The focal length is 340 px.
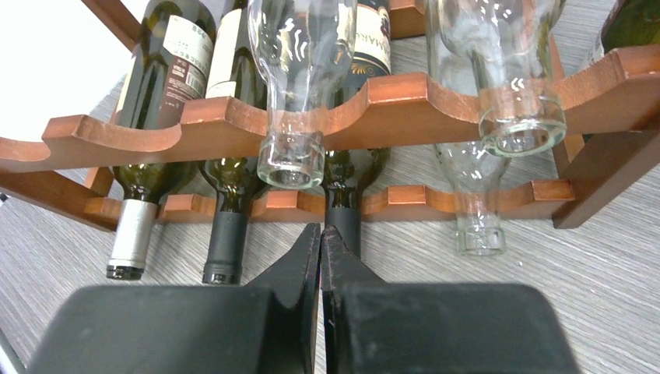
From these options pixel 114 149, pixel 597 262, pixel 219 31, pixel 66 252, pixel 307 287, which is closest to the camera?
pixel 307 287

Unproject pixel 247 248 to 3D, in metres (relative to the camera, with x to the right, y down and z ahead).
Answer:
(-0.070, 0.051, 0.301)

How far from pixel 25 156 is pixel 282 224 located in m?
0.19

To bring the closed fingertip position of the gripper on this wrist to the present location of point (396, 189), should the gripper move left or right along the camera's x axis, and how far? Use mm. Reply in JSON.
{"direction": "right", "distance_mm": 54}

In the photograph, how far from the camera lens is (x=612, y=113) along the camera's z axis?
0.455 feet

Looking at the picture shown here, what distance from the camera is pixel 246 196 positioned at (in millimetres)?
278

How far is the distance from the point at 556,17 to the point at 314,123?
0.12m

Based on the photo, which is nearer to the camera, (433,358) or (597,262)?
(433,358)

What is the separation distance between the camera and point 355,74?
25.4cm

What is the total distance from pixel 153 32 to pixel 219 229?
0.22m

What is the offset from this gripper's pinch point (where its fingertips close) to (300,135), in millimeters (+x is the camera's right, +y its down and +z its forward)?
(-8, -43, 3)

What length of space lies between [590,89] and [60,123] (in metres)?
0.27

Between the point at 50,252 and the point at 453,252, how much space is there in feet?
1.34

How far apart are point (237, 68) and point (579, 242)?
0.967 feet

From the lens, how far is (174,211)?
291 mm

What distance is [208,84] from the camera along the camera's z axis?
29.4cm

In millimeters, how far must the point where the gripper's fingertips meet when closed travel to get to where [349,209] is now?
101

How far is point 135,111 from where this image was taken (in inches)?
12.07

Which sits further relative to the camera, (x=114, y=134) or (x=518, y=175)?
(x=518, y=175)

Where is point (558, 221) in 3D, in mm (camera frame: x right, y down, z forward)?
(167, 22, 240)

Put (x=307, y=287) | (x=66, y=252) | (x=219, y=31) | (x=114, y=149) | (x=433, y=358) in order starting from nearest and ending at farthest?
(x=433, y=358), (x=307, y=287), (x=114, y=149), (x=219, y=31), (x=66, y=252)

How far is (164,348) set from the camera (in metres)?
0.03

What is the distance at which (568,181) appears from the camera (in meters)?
0.22

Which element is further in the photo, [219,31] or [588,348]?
[219,31]

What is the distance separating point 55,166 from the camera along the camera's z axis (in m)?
0.23

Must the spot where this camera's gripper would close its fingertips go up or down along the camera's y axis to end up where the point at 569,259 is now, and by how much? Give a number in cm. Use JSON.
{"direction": "down", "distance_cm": 3.0}

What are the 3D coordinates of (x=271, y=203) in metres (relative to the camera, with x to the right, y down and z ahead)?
(-0.043, 0.010, 0.266)
